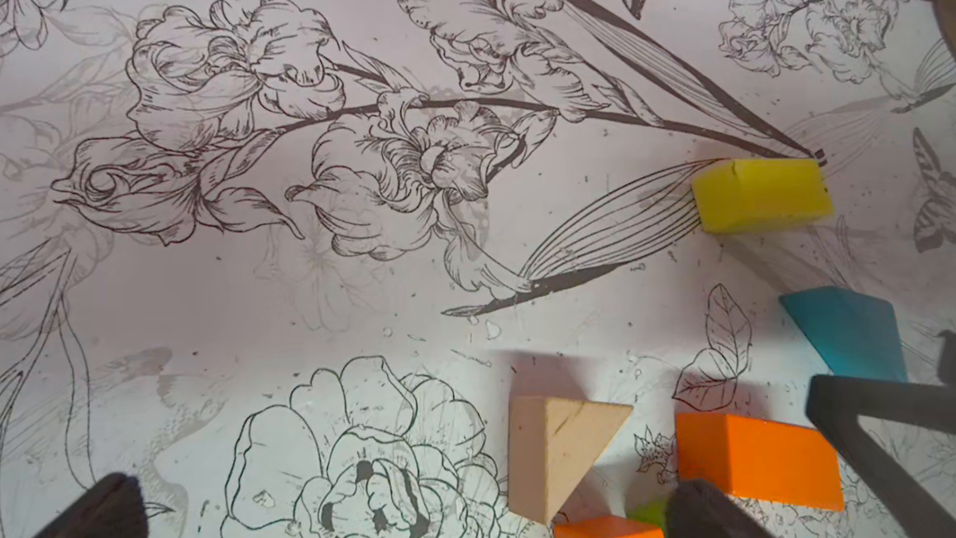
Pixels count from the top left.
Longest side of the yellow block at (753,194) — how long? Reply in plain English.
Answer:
A ruler laid along the yellow block at (753,194) would read about 6.7 cm.
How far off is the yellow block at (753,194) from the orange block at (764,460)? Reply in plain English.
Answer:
The straight-line distance between the orange block at (764,460) and the yellow block at (753,194) is 11.6 cm.
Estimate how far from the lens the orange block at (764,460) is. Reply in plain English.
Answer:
In this image, the depth of the orange block at (764,460) is roughly 23.1 cm.
